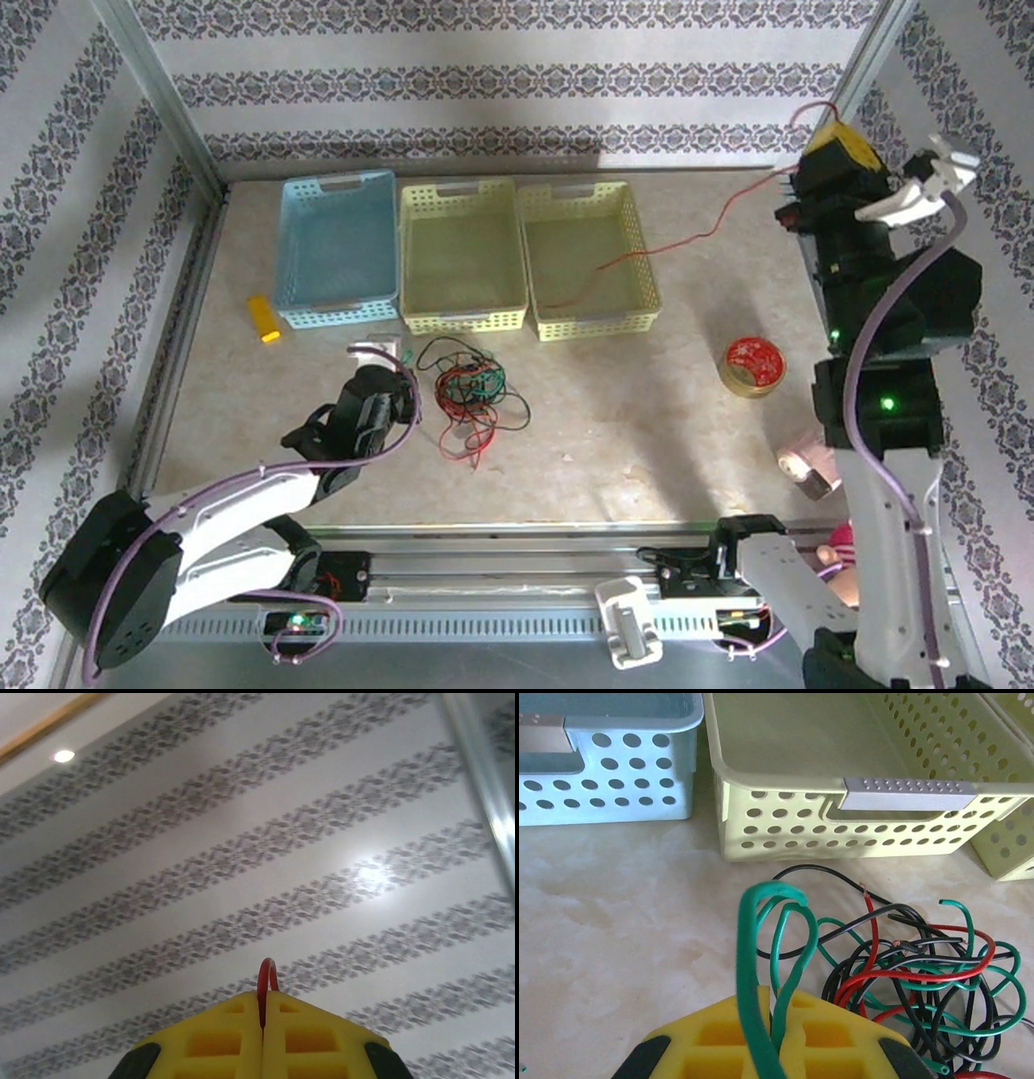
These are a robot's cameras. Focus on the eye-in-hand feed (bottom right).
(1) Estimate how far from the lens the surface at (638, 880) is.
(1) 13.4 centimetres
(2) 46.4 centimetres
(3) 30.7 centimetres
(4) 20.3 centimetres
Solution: 4
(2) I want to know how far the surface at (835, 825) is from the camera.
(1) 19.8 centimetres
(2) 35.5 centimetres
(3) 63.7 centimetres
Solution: 1
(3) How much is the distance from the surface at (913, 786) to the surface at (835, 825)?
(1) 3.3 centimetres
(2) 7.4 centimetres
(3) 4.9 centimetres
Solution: 3
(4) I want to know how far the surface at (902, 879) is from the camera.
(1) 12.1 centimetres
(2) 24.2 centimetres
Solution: 2
